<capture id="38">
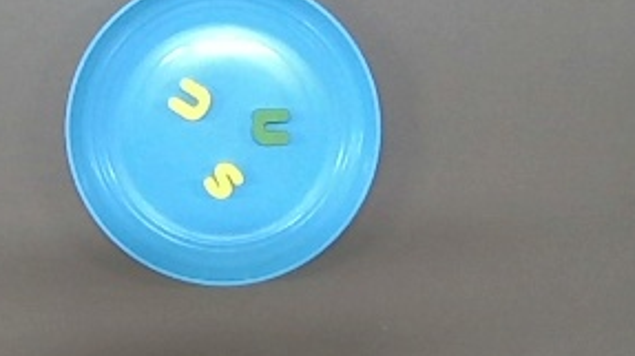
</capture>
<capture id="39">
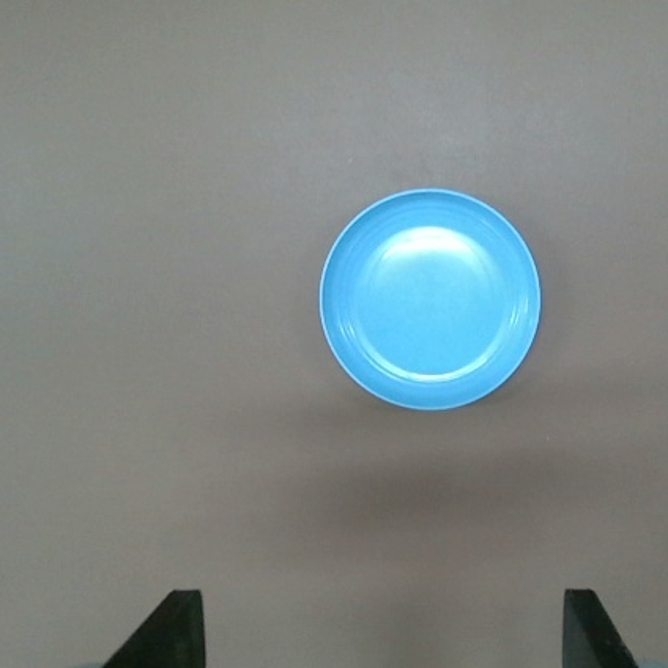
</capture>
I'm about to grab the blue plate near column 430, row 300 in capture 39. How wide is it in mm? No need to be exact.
199 mm

